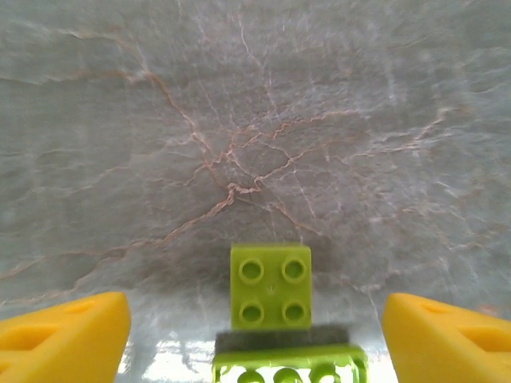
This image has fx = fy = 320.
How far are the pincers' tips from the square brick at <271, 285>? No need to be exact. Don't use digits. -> One inch
